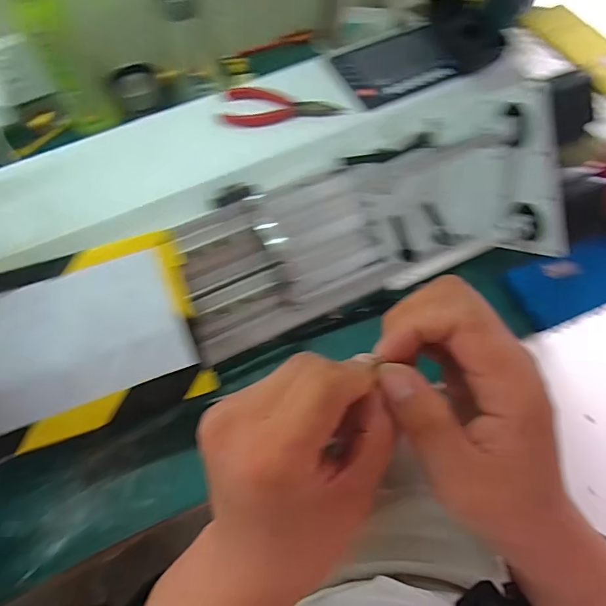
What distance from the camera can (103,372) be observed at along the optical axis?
1.168 ft

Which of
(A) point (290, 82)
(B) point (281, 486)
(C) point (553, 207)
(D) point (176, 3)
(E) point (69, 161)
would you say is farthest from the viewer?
(D) point (176, 3)

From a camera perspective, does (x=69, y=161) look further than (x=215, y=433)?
Yes

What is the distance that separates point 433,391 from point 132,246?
27.0 cm

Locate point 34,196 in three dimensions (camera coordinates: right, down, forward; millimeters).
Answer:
(-239, -95, 374)

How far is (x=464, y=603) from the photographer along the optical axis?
273 mm

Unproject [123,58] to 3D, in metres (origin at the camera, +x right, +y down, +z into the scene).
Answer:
(-0.246, -0.335, 0.575)

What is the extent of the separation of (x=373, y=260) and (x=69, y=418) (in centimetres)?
32.0

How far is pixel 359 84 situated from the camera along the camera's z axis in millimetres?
442

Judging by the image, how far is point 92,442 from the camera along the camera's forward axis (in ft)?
1.384

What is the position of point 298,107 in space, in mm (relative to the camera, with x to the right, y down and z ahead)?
(-5, -198, 424)

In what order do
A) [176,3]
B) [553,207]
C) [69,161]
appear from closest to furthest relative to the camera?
[553,207], [69,161], [176,3]

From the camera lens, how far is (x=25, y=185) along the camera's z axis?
1.221 feet

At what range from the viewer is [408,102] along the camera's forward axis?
0.428 metres

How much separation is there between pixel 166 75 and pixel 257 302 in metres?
0.401

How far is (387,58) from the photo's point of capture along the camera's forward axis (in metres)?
0.455

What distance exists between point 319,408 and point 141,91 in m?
0.586

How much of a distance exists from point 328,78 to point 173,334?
304 millimetres

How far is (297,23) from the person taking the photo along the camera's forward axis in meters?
0.511

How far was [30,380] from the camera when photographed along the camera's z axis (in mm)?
352

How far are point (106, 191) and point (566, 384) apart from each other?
1251 millimetres

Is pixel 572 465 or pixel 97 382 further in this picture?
pixel 572 465
